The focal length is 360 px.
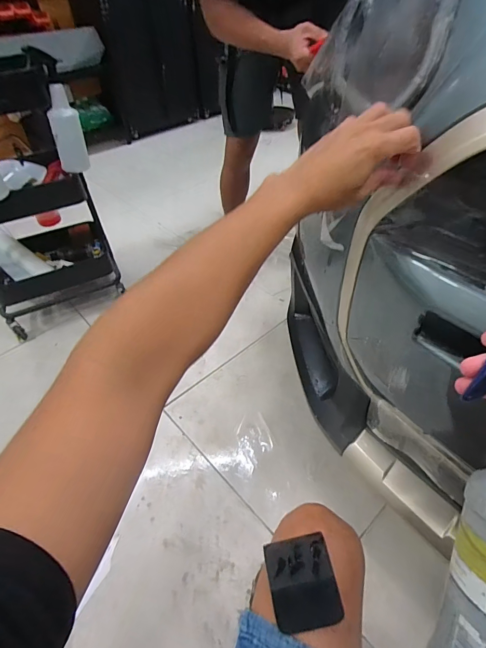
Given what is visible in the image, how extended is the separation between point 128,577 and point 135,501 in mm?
161

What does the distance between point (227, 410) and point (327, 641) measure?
770mm

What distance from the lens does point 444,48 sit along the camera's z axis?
0.356 meters

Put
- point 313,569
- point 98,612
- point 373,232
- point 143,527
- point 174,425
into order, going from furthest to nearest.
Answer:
point 174,425 → point 143,527 → point 98,612 → point 373,232 → point 313,569

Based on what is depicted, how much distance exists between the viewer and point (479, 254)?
0.338m

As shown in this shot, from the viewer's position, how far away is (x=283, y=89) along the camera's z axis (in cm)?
121.7

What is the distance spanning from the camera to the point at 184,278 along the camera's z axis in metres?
0.254

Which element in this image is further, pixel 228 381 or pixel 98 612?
pixel 228 381

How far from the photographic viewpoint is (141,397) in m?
0.231

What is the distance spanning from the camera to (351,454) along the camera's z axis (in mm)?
666

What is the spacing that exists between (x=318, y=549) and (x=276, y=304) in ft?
3.827

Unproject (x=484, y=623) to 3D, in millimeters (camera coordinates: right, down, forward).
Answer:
(143, 177, 215)

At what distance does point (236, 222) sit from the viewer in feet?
1.018

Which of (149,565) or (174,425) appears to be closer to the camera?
(149,565)

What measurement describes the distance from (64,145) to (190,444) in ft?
3.220

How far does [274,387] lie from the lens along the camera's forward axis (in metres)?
1.135

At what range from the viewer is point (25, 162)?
135.2 centimetres

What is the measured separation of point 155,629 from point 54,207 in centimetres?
147.0

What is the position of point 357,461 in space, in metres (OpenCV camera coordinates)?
(0.207, 0.247, 0.653)

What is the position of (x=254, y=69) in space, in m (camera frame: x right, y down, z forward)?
(0.037, -0.797, 1.135)

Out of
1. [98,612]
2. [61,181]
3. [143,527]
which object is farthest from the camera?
[61,181]

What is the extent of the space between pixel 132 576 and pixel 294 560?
63.6 cm

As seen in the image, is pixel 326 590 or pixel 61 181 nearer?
pixel 326 590
